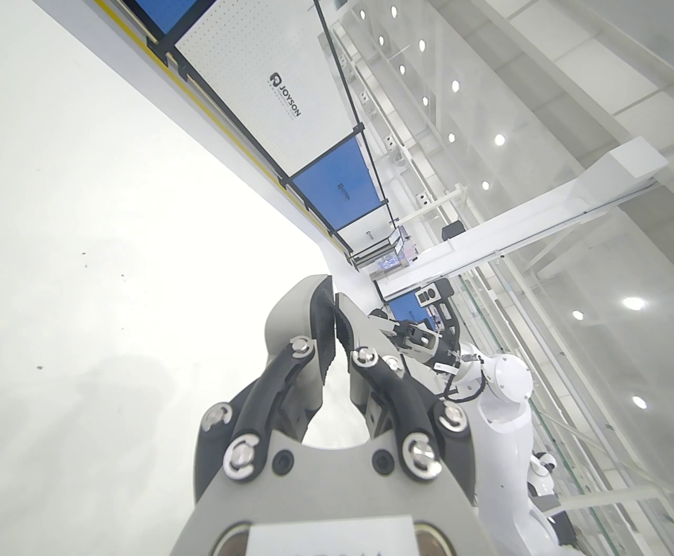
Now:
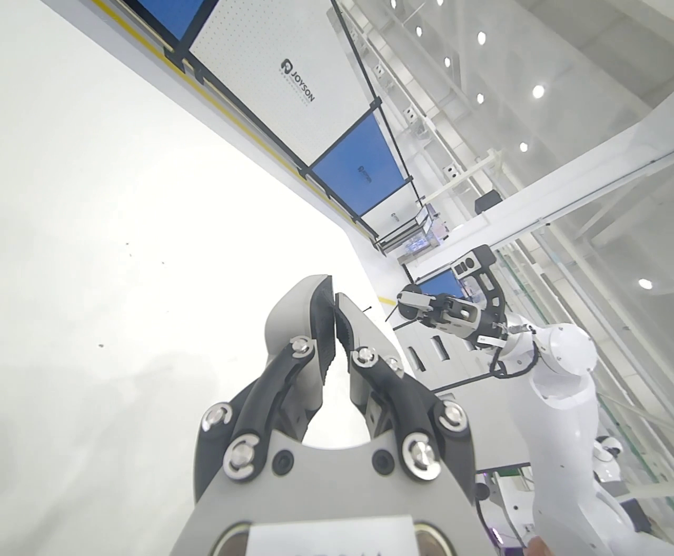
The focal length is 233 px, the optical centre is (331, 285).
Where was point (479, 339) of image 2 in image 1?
[435, 366]
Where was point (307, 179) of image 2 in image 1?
[287, 189]
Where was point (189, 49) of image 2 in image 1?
[175, 45]
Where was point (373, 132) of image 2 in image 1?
[354, 154]
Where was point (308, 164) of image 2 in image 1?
[289, 175]
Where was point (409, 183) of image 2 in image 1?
[385, 205]
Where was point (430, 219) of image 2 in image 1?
[402, 240]
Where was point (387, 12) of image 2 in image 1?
[375, 47]
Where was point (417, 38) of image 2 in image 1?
[400, 75]
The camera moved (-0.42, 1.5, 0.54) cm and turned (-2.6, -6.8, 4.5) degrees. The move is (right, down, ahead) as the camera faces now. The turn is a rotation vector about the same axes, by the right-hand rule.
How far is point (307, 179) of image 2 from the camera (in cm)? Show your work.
In image 1: (287, 189)
Lens distortion: small
Without the rotation = (287, 189) rotated by (2.6, 6.8, -4.5) degrees = (307, 181)
Shift in y = 181 - 179 = 2 px, too small to triangulate
Depth ≈ 217.4 cm
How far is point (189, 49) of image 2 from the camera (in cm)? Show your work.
In image 1: (175, 45)
Lens distortion: small
Without the rotation = (175, 45) rotated by (2.6, 6.8, -4.5) degrees = (189, 53)
Shift in y = 53 - 49 = 4 px, too small to triangulate
Depth ≈ 133.7 cm
